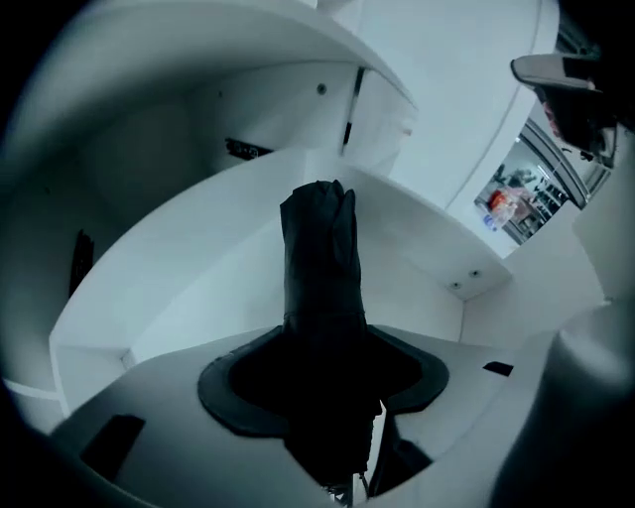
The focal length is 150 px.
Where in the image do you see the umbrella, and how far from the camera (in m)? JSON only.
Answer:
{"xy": [320, 267], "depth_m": 0.104}

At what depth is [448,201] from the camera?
629 millimetres

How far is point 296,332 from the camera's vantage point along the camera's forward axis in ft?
0.30

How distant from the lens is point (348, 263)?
0.11 meters

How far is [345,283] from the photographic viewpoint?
0.10 meters

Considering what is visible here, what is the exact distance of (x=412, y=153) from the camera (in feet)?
1.85

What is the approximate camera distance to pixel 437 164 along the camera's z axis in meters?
0.55

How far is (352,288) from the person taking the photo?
104mm

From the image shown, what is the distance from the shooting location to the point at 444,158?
20.03 inches
